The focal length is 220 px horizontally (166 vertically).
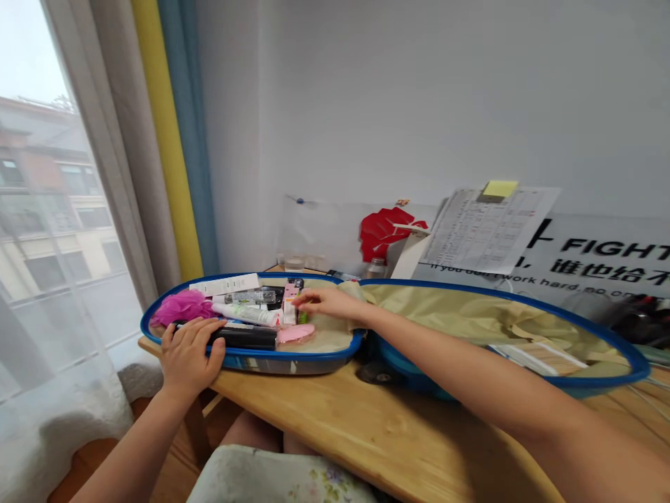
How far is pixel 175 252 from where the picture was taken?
61.3 cm

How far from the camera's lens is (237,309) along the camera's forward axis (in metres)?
0.41

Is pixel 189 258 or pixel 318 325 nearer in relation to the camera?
pixel 318 325

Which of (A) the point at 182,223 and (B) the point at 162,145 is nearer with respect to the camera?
(B) the point at 162,145

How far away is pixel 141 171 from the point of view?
46.8cm

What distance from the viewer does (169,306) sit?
0.37 meters

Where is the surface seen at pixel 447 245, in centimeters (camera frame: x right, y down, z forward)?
(33.1, -2.1, 76.9)

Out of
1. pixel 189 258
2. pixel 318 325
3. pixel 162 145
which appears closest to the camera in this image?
pixel 318 325

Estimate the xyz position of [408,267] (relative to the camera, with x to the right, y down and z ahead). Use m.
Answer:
(0.226, 0.067, 0.772)

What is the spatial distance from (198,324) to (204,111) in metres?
0.78

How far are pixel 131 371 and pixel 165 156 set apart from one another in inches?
45.27

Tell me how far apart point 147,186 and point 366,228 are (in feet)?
2.22

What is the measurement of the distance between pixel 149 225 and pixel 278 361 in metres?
0.58

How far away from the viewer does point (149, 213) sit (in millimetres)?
519

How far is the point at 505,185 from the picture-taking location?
0.68 metres

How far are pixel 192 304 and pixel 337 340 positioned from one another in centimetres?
28.8

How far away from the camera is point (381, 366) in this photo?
1.228 ft

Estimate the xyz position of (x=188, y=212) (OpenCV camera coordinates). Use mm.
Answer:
(-452, -165, 610)

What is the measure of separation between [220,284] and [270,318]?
0.18 m

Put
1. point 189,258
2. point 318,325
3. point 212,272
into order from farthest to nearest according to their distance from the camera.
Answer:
point 212,272 → point 189,258 → point 318,325

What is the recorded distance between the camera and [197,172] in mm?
614

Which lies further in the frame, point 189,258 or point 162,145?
point 189,258

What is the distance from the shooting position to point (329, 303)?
0.36 meters
